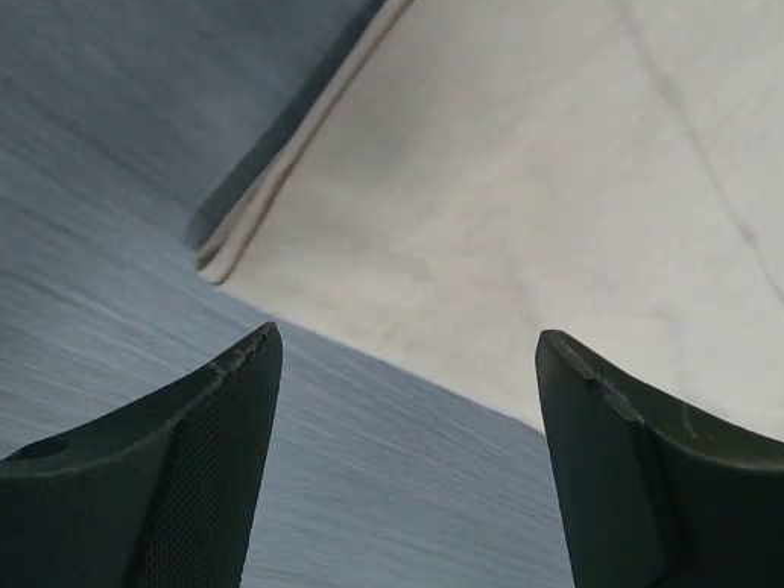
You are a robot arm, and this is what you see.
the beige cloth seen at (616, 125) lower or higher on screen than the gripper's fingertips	Higher
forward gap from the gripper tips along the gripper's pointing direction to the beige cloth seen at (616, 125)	9 cm
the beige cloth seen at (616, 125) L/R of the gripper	Right
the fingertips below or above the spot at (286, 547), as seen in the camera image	Above
